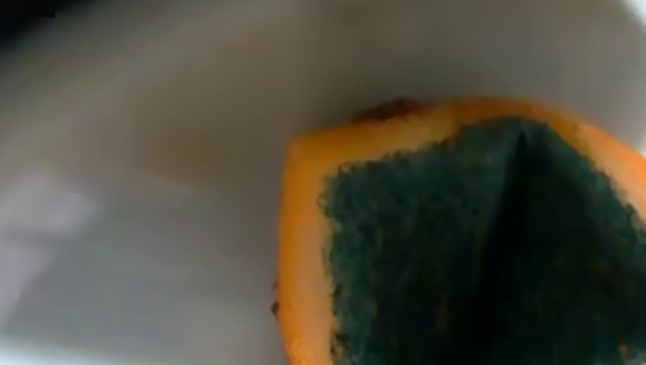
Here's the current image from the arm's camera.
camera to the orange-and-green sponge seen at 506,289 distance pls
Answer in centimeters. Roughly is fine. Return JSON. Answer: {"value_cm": 7}
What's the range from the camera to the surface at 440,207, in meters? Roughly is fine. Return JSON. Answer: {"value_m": 0.07}
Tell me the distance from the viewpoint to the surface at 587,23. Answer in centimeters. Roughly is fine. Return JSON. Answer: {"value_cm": 9}
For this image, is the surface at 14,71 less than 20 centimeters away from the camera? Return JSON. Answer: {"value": true}
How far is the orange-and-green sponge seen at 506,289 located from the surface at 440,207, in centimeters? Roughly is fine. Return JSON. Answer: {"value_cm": 1}
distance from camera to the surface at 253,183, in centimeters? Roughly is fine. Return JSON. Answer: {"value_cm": 9}
